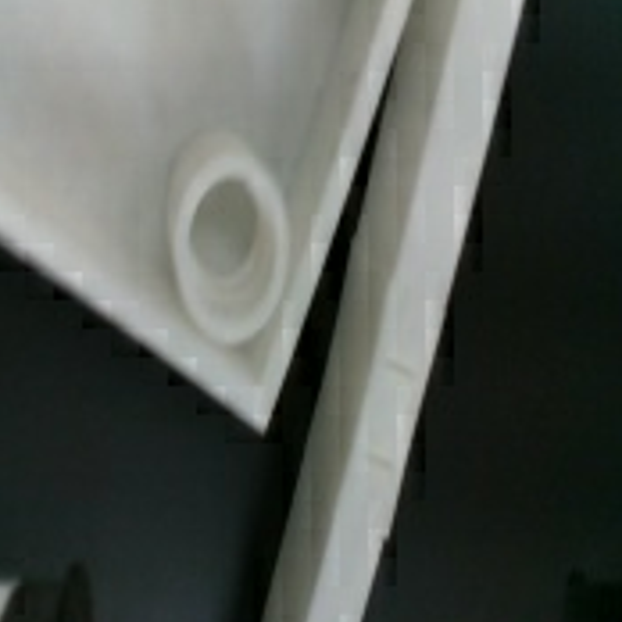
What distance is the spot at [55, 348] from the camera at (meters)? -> 0.177
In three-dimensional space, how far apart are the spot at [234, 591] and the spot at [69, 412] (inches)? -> 2.9
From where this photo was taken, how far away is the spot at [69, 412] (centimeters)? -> 18.2
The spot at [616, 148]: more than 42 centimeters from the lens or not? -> nope
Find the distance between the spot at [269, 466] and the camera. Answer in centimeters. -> 21.1
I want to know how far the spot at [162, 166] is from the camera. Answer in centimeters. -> 17.3
